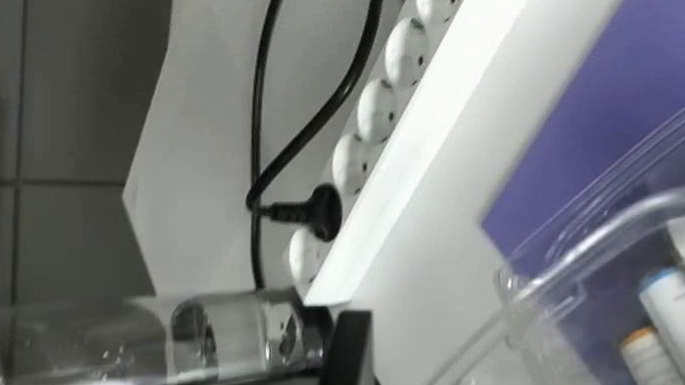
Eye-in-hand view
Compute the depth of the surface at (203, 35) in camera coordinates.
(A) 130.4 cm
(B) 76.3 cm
B
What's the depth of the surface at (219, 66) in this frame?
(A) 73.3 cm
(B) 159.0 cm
A
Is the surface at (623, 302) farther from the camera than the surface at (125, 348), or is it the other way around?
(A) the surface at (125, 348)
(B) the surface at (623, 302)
A
